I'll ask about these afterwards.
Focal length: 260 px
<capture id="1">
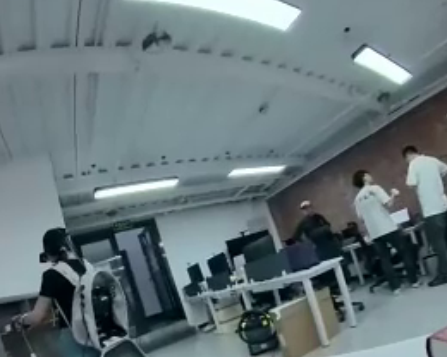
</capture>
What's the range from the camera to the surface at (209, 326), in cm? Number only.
427
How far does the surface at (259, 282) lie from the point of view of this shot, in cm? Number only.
274
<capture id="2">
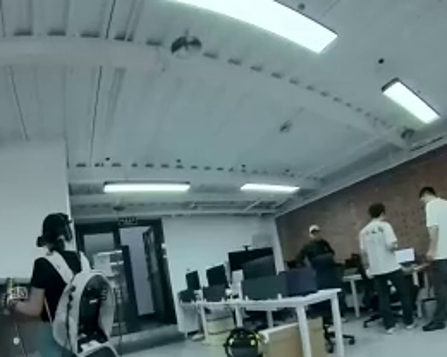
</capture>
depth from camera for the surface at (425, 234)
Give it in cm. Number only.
359
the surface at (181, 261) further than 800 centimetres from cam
No
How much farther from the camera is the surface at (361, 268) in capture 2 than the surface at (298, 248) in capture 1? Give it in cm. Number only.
99
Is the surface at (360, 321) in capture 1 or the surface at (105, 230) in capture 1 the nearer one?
surface at (360, 321) in capture 1
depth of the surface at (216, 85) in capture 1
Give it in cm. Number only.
295
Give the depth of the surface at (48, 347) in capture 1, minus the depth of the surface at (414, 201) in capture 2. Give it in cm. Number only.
-245
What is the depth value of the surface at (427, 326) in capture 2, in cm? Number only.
237
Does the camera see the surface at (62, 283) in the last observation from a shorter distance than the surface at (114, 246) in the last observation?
Yes
